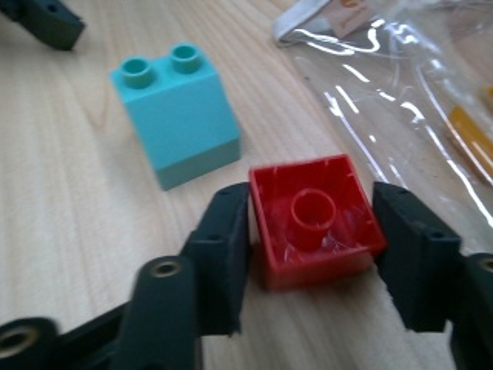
(1) Would a 1.2 centimetres slot accommodate the teal block widthwise?
Solution: No.
(2) Between the teal block seen at column 176, row 117 and the tabletop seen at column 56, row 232, what's the distance? I need it in cm.
Solution: 5.3 centimetres.
